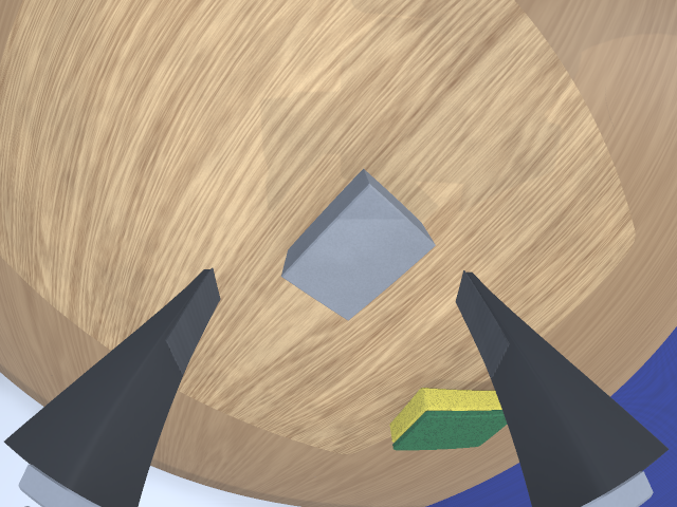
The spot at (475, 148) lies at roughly 11.3 cm from the camera.
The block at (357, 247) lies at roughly 11.1 cm from the camera.
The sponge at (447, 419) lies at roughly 17.6 cm from the camera.
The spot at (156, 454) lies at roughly 29.7 cm from the camera.
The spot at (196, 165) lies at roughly 11.5 cm from the camera.
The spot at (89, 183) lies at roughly 11.5 cm from the camera.
